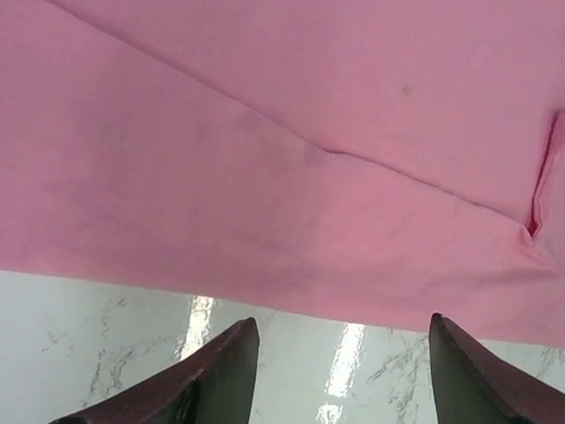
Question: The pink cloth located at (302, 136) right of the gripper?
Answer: no

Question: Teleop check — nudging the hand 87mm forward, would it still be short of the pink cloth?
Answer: yes

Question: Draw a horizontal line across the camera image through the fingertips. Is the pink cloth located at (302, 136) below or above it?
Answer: above

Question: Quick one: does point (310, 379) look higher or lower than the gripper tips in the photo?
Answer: lower

